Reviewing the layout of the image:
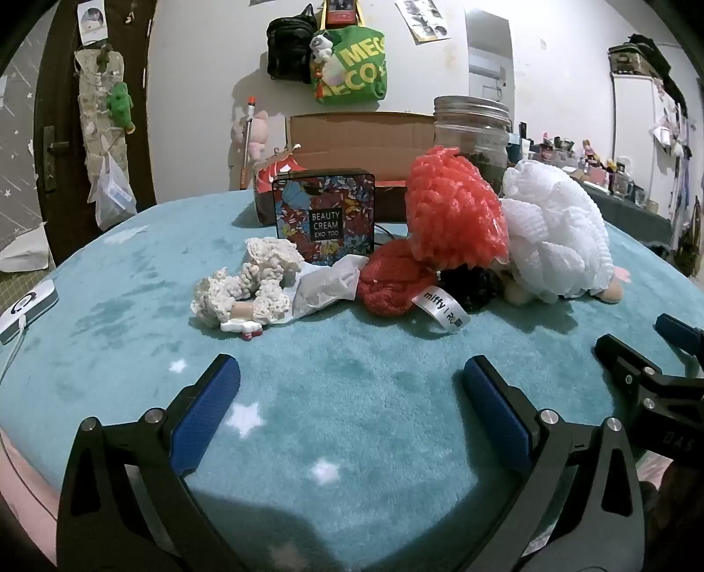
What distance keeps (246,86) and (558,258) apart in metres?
1.427

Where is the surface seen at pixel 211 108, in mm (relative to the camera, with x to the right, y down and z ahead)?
(-696, -872, 1039)

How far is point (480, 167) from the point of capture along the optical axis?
15.3cm

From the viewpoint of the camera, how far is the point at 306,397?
0.100m

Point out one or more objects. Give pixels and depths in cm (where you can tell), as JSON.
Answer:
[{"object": "white mesh pouf", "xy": [559, 233]}, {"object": "orange-red foam net", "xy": [453, 211]}, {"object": "large lidded jar", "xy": [471, 132], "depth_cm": 14.4}, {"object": "teal plush cover", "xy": [352, 417], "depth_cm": 9.2}, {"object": "open cardboard box", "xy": [365, 148], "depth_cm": 47.4}]

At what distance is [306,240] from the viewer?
0.608 feet

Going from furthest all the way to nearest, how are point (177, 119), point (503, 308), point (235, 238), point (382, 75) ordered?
point (177, 119) > point (382, 75) > point (235, 238) > point (503, 308)

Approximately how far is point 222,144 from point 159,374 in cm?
139.0

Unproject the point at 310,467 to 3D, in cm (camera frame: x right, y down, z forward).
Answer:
(-1.3, 6.1, 7.4)

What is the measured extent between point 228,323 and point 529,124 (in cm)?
171.2

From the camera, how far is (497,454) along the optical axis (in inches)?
2.81

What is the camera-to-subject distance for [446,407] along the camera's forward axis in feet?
0.306

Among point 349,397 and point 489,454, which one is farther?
point 349,397

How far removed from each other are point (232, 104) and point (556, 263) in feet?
4.741

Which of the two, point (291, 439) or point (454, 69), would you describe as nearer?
point (291, 439)

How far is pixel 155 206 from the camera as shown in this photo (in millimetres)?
459

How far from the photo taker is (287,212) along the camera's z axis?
173 millimetres

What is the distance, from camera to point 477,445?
7.6 cm
